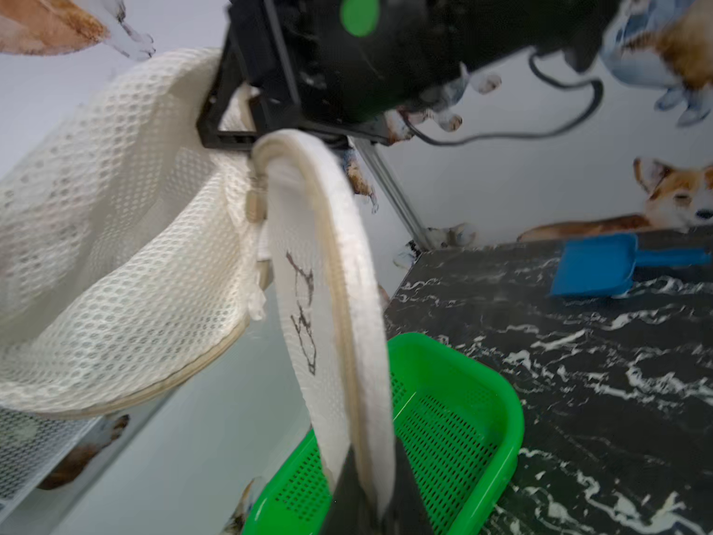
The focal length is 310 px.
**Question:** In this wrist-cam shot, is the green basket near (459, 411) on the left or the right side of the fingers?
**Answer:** Right, judging by the image.

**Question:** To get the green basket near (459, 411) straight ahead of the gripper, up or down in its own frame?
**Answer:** Move the gripper down.

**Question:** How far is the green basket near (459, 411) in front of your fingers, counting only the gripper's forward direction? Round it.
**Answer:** 11 in ahead.

